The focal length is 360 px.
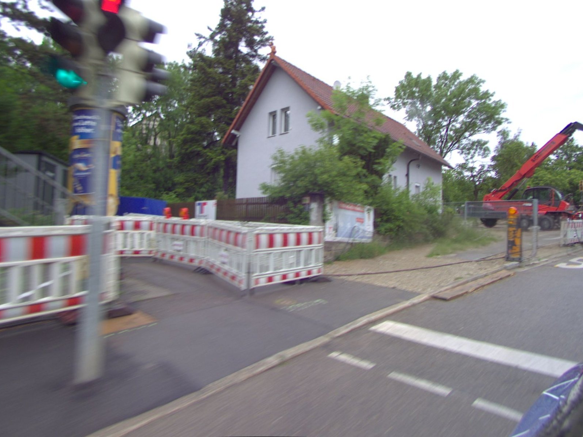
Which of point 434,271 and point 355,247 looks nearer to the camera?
point 434,271

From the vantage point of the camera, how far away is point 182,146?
21.2m

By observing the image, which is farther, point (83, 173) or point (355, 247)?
point (355, 247)

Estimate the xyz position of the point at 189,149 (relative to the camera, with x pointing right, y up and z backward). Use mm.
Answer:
(-6140, 4019, -21259)

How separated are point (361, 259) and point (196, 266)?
16.2 feet

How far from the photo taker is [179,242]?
8.47 m

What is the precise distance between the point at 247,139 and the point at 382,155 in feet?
26.1

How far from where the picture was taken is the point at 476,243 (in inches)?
574

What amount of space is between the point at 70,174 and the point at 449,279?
1003cm

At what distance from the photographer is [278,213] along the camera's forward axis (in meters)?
10.8

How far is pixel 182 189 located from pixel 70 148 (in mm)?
11589

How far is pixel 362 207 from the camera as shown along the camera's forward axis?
10.4m

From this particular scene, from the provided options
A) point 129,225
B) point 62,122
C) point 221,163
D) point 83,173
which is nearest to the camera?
point 129,225

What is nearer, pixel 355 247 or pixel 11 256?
pixel 11 256

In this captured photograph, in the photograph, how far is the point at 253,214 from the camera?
11.4 m

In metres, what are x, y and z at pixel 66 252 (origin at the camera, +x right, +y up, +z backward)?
(-2.61, -0.38, -4.01)

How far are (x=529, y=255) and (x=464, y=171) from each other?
37.1m

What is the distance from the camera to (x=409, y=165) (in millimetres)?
20821

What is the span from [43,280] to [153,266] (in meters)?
3.88

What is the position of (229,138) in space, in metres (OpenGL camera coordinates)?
(-3.31, 4.06, -18.95)

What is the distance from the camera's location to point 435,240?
15306mm

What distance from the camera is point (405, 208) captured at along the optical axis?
14203 mm

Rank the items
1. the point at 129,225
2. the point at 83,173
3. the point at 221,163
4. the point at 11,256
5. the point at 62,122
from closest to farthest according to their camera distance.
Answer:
the point at 11,256
the point at 129,225
the point at 83,173
the point at 62,122
the point at 221,163
